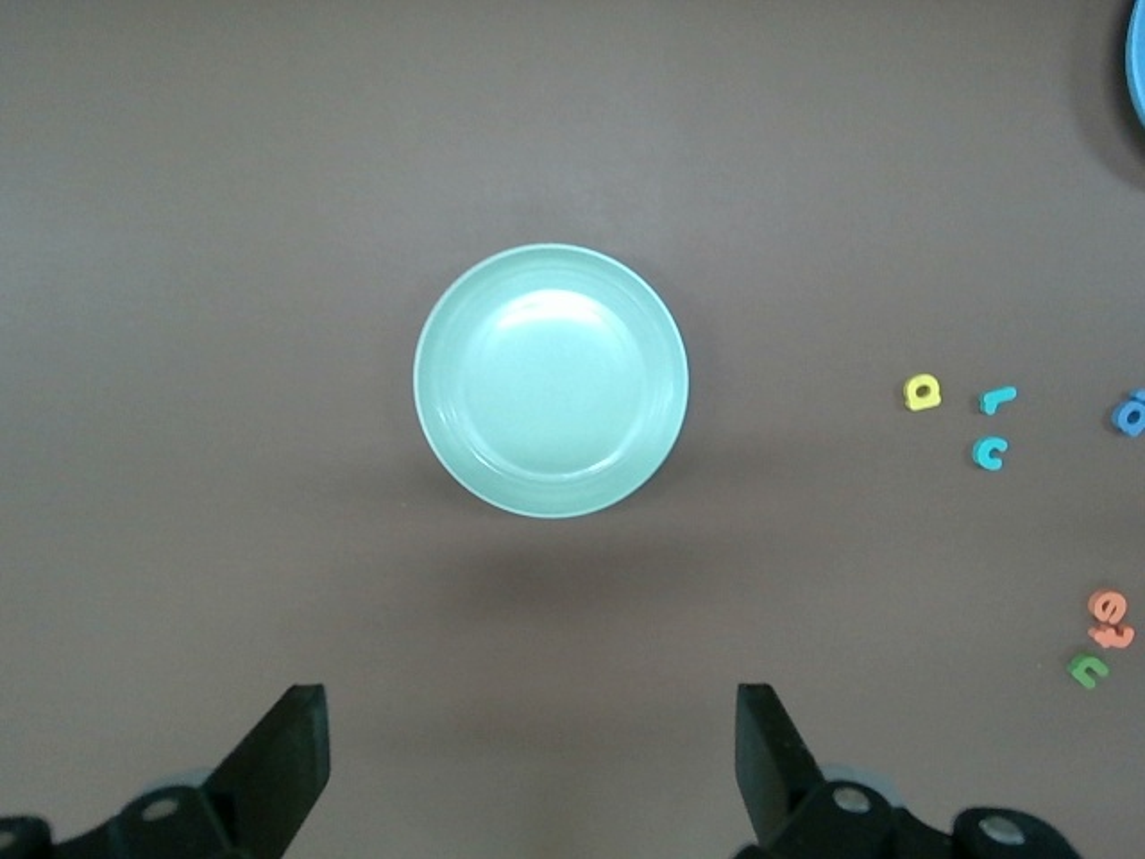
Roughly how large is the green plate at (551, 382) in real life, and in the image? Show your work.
Actual size ≈ 20.0 cm
Edge pixels: (551, 244), (551, 518)
Size in the image = 518 - 244 = 274 px
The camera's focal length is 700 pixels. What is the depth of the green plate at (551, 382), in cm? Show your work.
Distance from the camera = focal length × actual size / size in the image = 700 × 20.0 / 274 = 51.1 cm
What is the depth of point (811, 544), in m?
0.546
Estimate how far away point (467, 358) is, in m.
0.515
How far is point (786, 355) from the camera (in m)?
0.523
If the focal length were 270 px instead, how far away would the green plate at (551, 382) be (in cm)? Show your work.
Distance from the camera = focal length × actual size / size in the image = 270 × 20.0 / 274 = 19.7 cm
